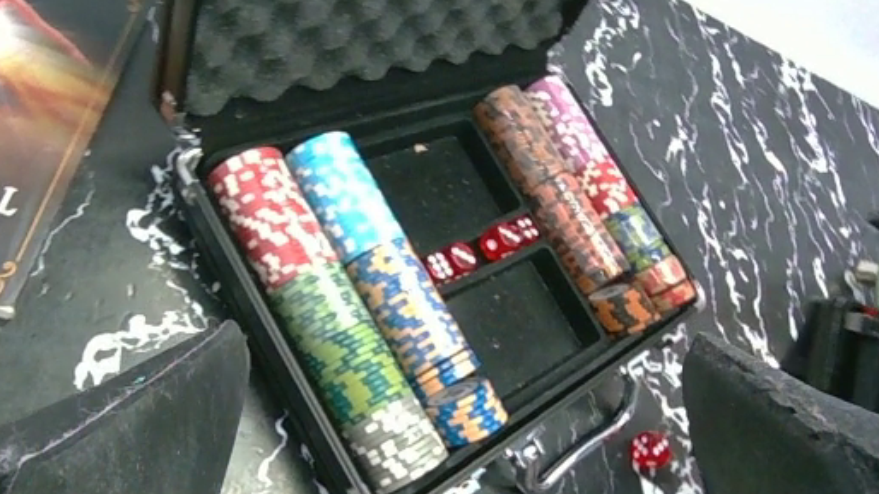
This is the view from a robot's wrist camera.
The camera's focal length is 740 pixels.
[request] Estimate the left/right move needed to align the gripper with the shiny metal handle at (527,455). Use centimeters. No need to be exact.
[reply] 3 centimeters right
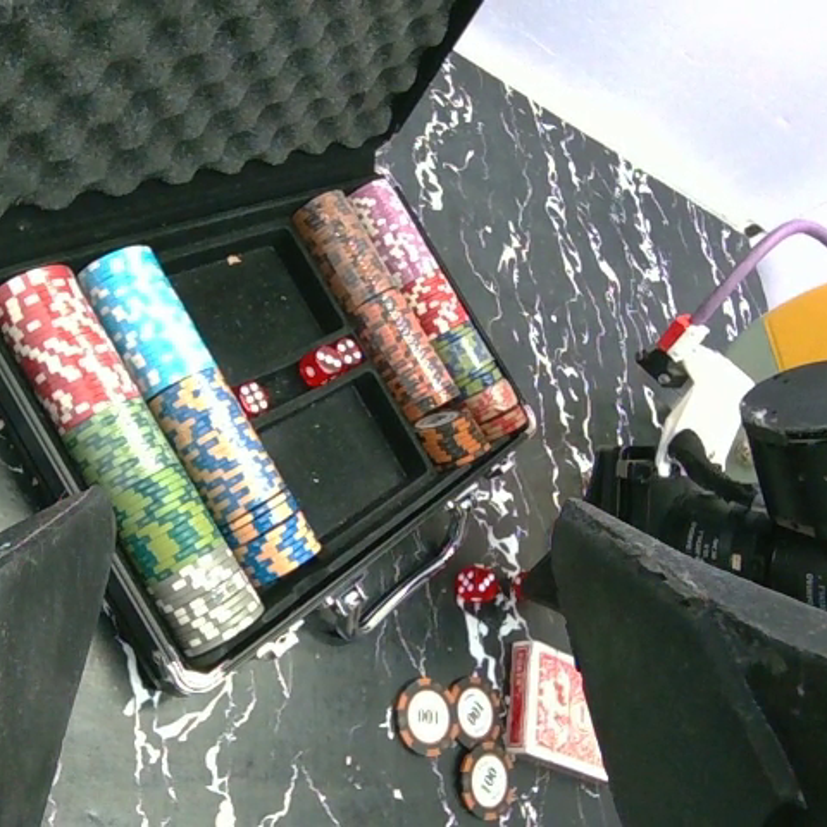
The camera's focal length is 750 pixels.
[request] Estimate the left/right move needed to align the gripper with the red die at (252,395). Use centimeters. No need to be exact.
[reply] 4 centimeters left
